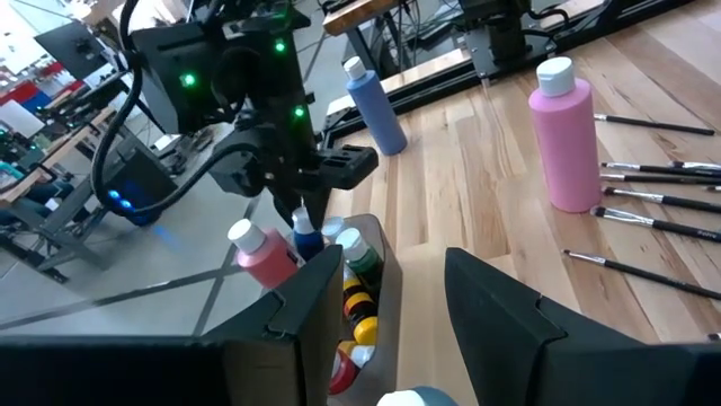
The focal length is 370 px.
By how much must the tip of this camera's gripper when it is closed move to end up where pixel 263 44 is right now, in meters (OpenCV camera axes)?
(-0.091, -0.149, 0.184)

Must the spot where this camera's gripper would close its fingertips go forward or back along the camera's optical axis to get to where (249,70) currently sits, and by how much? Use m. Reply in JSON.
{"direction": "forward", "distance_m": 0.192}

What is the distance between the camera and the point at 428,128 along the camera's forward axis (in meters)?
0.629

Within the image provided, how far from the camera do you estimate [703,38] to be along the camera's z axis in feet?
1.561

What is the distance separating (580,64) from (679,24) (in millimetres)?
133

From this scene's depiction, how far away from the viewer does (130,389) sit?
36mm

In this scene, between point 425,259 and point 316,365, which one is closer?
point 316,365

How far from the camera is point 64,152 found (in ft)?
9.319

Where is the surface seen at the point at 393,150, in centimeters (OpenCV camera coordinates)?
(5.2, -9.4, 61.8)

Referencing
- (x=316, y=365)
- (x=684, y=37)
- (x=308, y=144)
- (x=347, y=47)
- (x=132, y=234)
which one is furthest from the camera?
(x=132, y=234)

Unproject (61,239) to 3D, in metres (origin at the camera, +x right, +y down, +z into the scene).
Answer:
(-2.378, 0.265, 2.846)

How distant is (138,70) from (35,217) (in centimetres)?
334.9

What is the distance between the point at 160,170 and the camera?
3.307 metres

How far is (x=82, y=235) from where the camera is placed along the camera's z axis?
9.975 ft

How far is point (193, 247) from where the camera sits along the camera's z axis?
252.8 centimetres

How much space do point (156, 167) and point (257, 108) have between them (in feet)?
11.348

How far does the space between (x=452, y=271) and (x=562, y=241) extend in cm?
32.8

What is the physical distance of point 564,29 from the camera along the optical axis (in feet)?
1.975

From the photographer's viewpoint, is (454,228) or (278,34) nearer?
(278,34)

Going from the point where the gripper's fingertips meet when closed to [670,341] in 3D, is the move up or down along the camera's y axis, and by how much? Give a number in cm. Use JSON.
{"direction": "down", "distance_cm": 8.3}

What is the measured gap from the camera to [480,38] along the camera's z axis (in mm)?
716

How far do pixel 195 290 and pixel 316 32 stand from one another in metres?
4.154

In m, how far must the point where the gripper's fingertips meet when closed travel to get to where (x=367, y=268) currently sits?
0.273

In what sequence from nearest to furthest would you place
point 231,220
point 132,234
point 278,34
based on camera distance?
point 278,34 → point 231,220 → point 132,234

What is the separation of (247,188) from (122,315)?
8.455 feet

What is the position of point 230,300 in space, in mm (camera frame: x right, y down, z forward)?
(-701, 500, 1926)

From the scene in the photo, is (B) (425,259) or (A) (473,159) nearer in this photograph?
(B) (425,259)
